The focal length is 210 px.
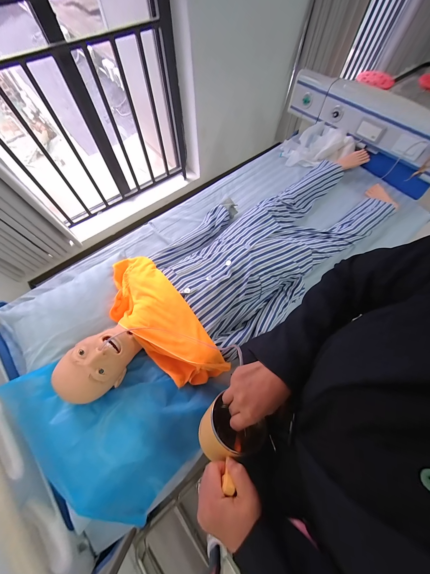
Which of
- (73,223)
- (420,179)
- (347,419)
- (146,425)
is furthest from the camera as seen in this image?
(73,223)

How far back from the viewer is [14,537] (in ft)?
1.34

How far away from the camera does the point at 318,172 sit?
1.10m

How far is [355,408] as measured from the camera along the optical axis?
7.27 inches

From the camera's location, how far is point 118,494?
1.765ft

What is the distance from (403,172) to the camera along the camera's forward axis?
109.5 centimetres

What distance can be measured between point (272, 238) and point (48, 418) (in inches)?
35.47

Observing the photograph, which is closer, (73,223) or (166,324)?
(166,324)

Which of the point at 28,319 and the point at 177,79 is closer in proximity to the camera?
the point at 28,319

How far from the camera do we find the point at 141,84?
42.17 inches

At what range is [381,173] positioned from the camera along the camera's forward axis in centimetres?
118.0

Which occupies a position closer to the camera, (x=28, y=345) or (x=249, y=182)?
(x=28, y=345)

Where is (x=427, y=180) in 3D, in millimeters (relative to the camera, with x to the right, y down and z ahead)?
(1030, -517, 1008)

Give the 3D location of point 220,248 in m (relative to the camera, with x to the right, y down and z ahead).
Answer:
(0.021, -0.147, 0.788)

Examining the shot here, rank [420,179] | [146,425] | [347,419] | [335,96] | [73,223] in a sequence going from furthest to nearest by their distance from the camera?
[73,223] > [335,96] > [420,179] > [146,425] > [347,419]

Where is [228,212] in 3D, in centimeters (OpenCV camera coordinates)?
(6.1, -34.5, 96.3)

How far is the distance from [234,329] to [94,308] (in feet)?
1.57

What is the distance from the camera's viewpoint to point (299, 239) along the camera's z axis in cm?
84.8

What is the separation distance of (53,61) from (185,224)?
2.803ft

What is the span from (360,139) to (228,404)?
4.867 ft

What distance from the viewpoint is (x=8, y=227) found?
3.459 ft

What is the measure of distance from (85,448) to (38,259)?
1.20 meters

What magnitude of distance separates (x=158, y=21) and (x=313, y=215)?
1117 mm
